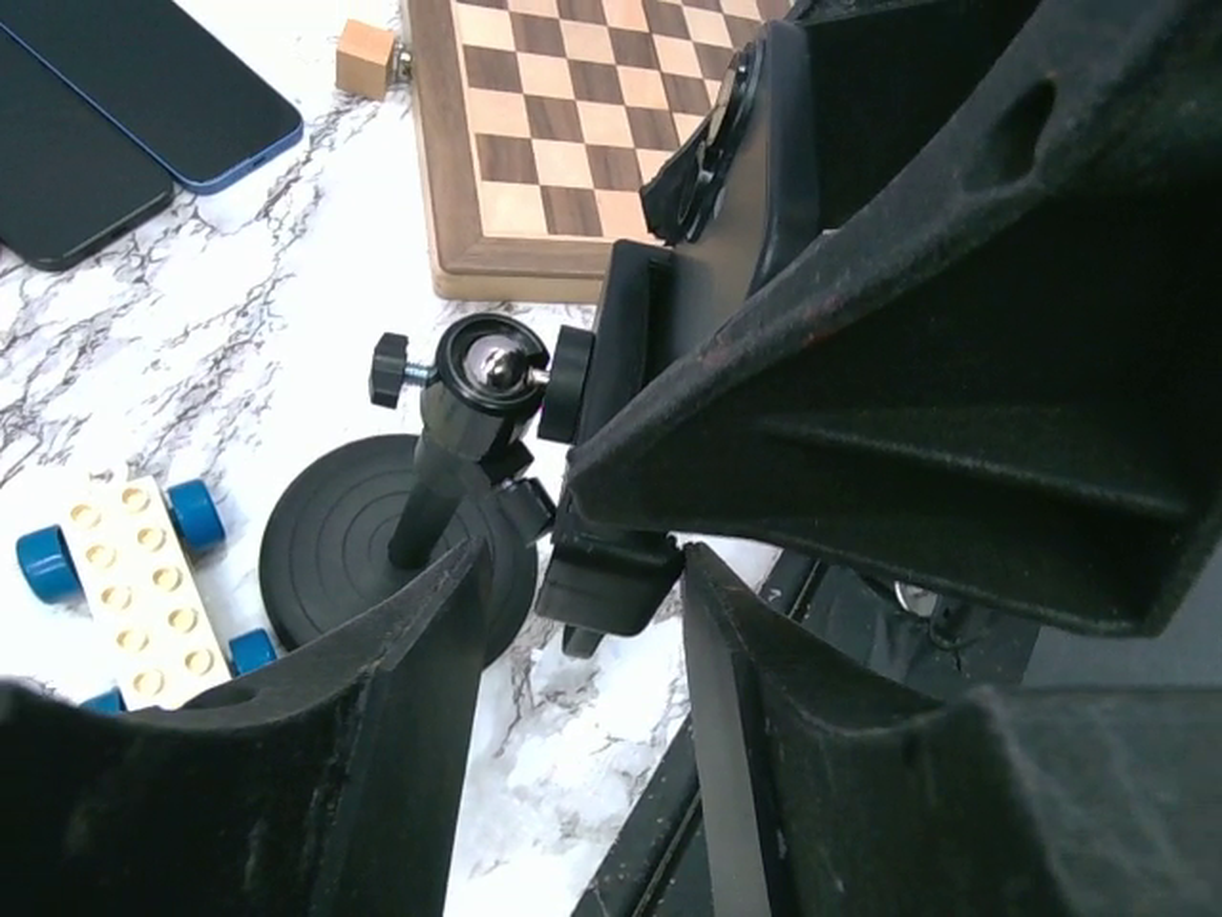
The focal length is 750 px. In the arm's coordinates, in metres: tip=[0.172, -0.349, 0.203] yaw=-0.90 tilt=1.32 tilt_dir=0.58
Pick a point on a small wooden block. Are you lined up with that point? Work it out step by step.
Small wooden block: at (367, 48)
Spot straight below the gripper: (584, 561)
Offset right in the picture ≈ -0.078 m
Offset up in the picture ≈ 0.309 m
Picture right, in the arm's axes = (cos(yaw), sin(yaw)) = (cos(-0.90), sin(-0.90)) = (0.622, -0.783)
Picture up, in the arm's axes = (-sin(yaw), cos(yaw)) = (0.783, 0.622)
Move = offset right × picture right + offset up × picture up = -0.078 × (0.622, -0.783) + 0.309 × (0.783, 0.622) = (0.193, 0.253) m
Goal = tip + move = (0.172, -0.349) + (0.193, 0.253) = (0.365, -0.096) m
Length of the move = √(0.193² + 0.253²) = 0.318 m
Lined up (within 0.02 m)? 0.318 ≥ 0.02, so no
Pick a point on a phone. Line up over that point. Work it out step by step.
Phone: at (155, 71)
Spot straight below the gripper: (584, 561)
Offset right in the picture ≈ -0.170 m
Offset up in the picture ≈ 0.277 m
Picture right, in the arm's axes = (cos(yaw), sin(yaw)) = (cos(-0.90), sin(-0.90)) = (0.622, -0.783)
Picture up, in the arm's axes = (-sin(yaw), cos(yaw)) = (0.783, 0.622)
Move = offset right × picture right + offset up × picture up = -0.170 × (0.622, -0.783) + 0.277 × (0.783, 0.622) = (0.111, 0.305) m
Goal = tip + move = (0.172, -0.349) + (0.111, 0.305) = (0.283, -0.044) m
Length of the move = √(0.111² + 0.305²) = 0.325 m
Lined up to begin with (within 0.02 m)? 0.325 ≥ 0.02, so no
